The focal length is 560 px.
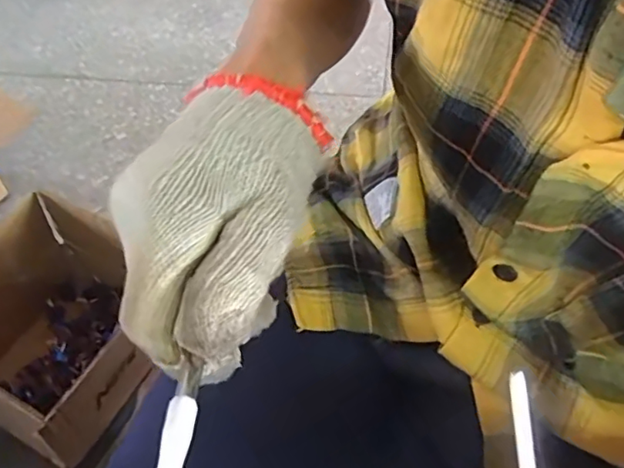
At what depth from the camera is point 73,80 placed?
152.3cm

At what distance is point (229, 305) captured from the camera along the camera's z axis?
0.207 m

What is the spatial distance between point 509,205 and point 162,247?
0.581 feet

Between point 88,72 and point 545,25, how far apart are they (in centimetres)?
157.0

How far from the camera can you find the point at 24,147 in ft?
4.298

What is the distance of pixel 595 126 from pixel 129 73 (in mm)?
1544

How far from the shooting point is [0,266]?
0.905 metres

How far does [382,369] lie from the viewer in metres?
0.409

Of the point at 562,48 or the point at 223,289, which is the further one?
the point at 562,48

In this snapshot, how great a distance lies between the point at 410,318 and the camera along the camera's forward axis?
40.8 centimetres

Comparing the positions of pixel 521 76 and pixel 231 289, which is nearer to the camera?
pixel 231 289

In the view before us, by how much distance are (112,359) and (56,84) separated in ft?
3.529

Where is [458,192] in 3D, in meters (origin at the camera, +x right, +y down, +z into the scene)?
(0.078, -0.023, 0.318)

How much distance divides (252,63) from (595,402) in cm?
28.2

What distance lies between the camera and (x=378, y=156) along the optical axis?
1.639 feet

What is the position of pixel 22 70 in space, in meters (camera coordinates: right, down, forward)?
(-0.854, -0.482, 1.551)

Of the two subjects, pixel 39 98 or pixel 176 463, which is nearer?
pixel 176 463

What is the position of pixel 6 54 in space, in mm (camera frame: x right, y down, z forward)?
(-925, -544, 1583)

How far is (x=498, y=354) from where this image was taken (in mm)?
378

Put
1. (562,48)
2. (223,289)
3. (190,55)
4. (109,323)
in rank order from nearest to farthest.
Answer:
(223,289), (562,48), (109,323), (190,55)

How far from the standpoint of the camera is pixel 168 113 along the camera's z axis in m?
1.449

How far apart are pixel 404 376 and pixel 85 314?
794 mm

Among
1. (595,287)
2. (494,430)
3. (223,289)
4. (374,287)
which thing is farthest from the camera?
(374,287)
